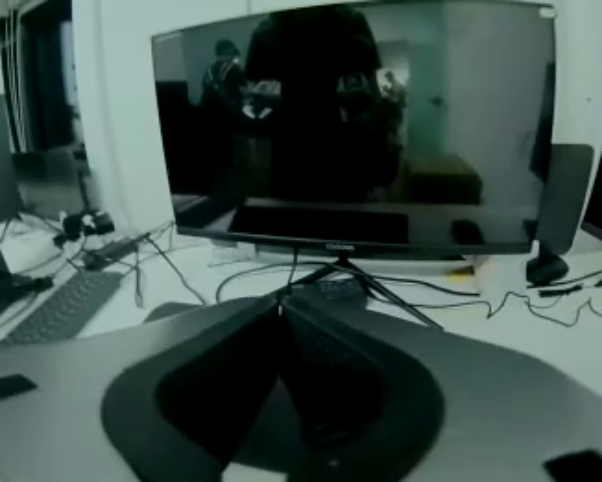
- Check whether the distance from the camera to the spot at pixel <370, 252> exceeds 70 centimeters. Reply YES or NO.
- NO.
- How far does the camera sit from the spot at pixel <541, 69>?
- About 26.5 centimeters.
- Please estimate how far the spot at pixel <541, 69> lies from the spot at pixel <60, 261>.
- About 102.9 centimeters.
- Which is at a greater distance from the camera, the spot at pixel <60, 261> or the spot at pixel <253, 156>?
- The spot at pixel <60, 261>.
